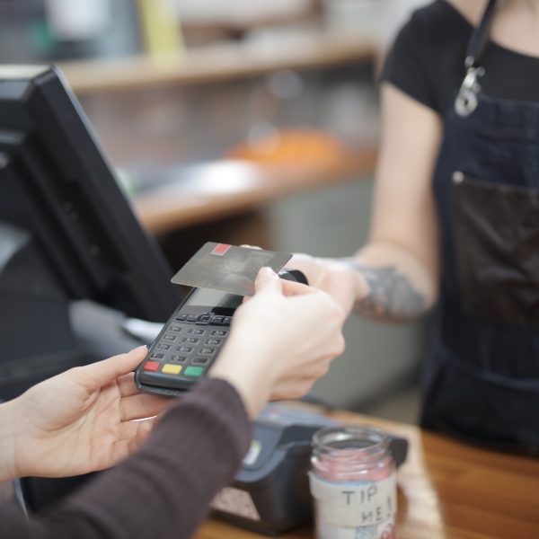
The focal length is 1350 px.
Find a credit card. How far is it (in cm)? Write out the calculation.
Pixel: (228, 268)
Opposite edges: (172, 277), (291, 257)
Apparent size = √((291 - 172)² + (277 - 257)²) = 121 px
Actual size ≈ 8.5 cm
Depth = focal length × actual size / apparent size = 1350 × 8.5 / 121 = 94.8 cm
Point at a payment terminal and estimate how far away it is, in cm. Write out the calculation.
Pixel: (190, 340)
Opposite edges: (142, 390), (295, 269)
Apparent size = √((295 - 142)² + (390 - 269)²) = 195 px
Actual size ≈ 13.7 cm
Depth = focal length × actual size / apparent size = 1350 × 13.7 / 195 = 94.8 cm
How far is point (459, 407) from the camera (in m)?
1.339
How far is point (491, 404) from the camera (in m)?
1.311
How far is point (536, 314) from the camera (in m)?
1.272
